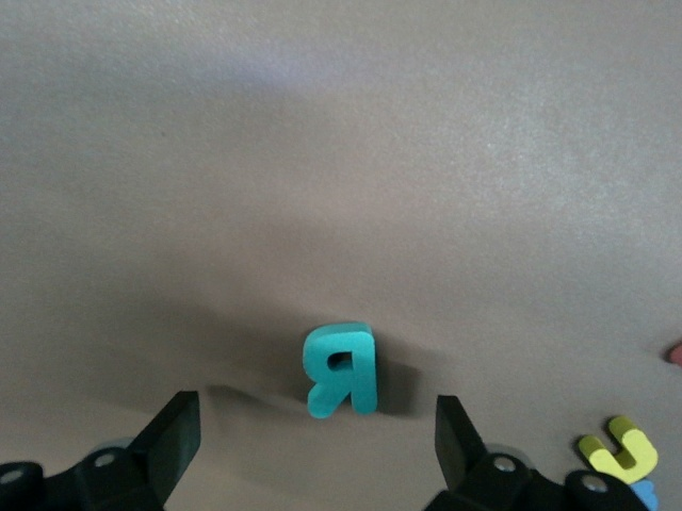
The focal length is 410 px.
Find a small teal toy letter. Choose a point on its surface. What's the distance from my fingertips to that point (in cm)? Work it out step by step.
Where the fingertips would meet: at (318, 416), depth ≈ 16.4 cm
Small teal toy letter: at (339, 356), depth ≈ 14.6 cm
Forward = object depth − fingertip depth = 14.6 − 16.4 = -1.8 cm
Right of the fingertips ≈ 0.9 cm
Down from the fingertips ≈ -2.8 cm
Total distance = √(forward² + right² + down²) = √((-1.8)² + 0.9² + (-2.8)²) = 3.4 cm
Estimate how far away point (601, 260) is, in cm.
14.3
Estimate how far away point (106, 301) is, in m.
0.14
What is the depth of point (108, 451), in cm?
10.6
